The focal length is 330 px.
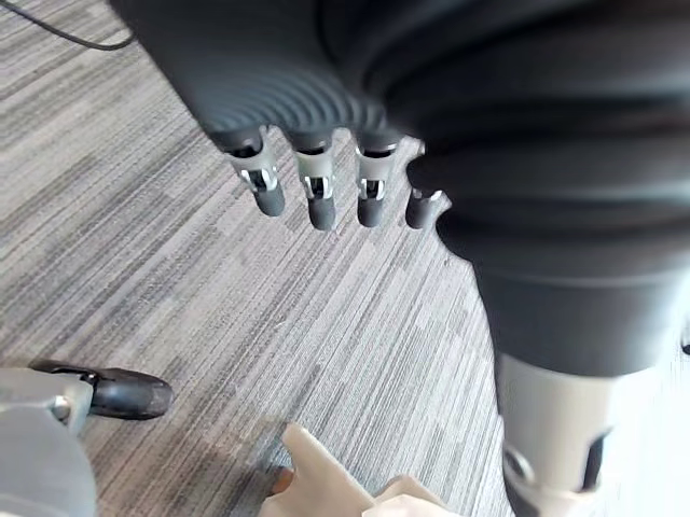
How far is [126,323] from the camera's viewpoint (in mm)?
495

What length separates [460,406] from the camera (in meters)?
0.790

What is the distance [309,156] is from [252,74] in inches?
3.29

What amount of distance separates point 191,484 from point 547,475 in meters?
0.590

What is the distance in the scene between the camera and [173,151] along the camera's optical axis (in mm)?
573

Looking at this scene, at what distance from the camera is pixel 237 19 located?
6.1cm

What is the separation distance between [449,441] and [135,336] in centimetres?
67.5

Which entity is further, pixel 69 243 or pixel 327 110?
pixel 69 243

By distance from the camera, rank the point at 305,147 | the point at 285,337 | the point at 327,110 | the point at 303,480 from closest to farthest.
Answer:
the point at 327,110, the point at 305,147, the point at 303,480, the point at 285,337

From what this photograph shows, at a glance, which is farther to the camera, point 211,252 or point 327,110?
point 211,252

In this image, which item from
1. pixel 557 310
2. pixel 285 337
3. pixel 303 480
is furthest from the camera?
pixel 285 337

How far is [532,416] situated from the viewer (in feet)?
0.207

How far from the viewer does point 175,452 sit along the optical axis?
0.495 metres

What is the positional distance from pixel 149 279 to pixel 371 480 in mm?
547

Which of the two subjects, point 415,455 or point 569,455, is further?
point 415,455

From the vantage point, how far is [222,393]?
53.9 cm

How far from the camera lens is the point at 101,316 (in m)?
0.481

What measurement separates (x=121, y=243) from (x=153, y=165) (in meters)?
0.145

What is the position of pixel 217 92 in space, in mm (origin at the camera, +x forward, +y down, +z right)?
(80, -43, -33)

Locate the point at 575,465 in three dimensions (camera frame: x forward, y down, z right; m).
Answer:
(0.061, 0.037, 0.041)

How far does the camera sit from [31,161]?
1.572 feet

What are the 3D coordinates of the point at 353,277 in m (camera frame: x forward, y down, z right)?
(0.709, 0.018, -0.001)

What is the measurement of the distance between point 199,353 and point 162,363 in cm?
5.3
